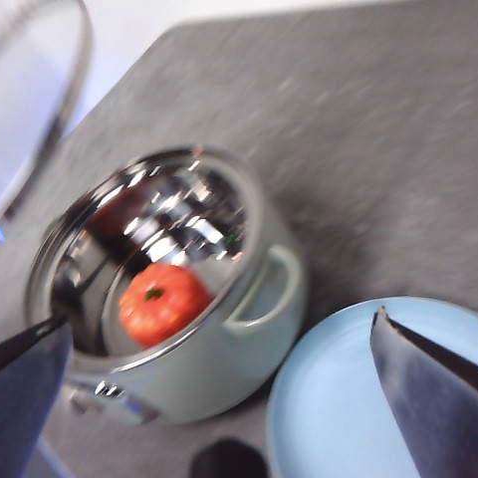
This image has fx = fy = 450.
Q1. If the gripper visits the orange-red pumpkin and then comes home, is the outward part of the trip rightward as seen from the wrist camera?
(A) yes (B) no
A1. B

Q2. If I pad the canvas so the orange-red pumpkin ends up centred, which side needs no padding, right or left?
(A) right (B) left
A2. A

